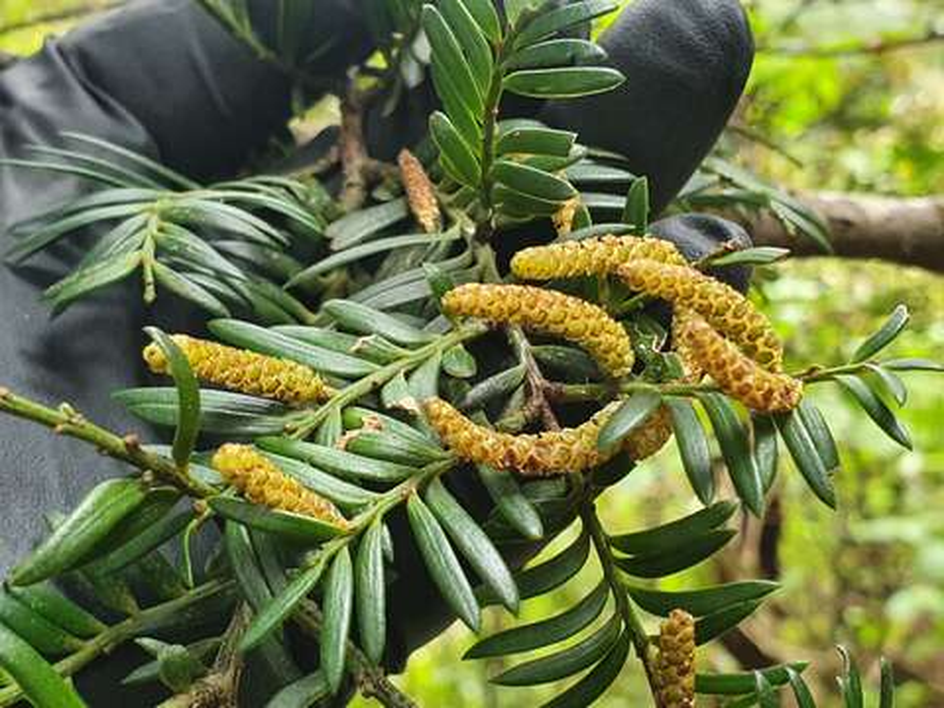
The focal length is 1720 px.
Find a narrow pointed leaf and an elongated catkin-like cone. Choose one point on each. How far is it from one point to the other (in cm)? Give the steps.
Narrow pointed leaf: at (290, 349), depth ≈ 23.5 cm
Elongated catkin-like cone: at (543, 443), depth ≈ 22.2 cm
Offset across the image ≈ 3.6 cm
Depth offset = 23.5 - 22.2 = 1.3 cm
Total distance = sqrt(offset across the image^2 + depth offset^2) = sqrt(3.6^2 + 1.3^2) = 3.8 cm
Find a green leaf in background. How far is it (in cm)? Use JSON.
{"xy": [701, 596], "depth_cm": 23.2}
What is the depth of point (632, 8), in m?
0.276
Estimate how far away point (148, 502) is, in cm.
20.4
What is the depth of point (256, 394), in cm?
22.9
